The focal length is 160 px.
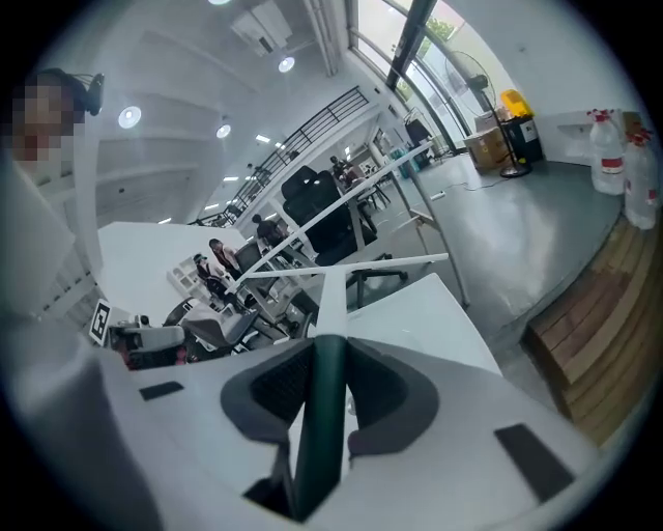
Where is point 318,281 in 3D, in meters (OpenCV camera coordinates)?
(-0.075, 0.125, 0.982)

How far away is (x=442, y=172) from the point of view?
2387 mm

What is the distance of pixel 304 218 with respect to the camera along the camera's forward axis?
130.5cm

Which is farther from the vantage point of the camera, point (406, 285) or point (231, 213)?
point (231, 213)

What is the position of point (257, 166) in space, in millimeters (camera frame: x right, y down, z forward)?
(-2784, -3640, 5107)

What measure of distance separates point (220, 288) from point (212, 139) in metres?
4.86

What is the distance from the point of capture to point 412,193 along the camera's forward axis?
8.344ft

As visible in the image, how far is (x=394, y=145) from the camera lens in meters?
4.33

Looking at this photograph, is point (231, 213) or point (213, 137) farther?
point (231, 213)

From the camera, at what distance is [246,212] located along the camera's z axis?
5709 millimetres

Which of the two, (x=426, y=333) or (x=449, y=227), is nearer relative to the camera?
(x=426, y=333)

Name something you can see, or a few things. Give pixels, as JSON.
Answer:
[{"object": "white T-shaped squeegee", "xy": [319, 437]}]

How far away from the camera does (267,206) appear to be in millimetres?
5728

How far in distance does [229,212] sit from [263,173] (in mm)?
2243

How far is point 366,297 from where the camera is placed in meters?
1.19

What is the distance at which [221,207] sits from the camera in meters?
5.75

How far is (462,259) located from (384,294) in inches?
22.85

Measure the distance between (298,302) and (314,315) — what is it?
51 mm
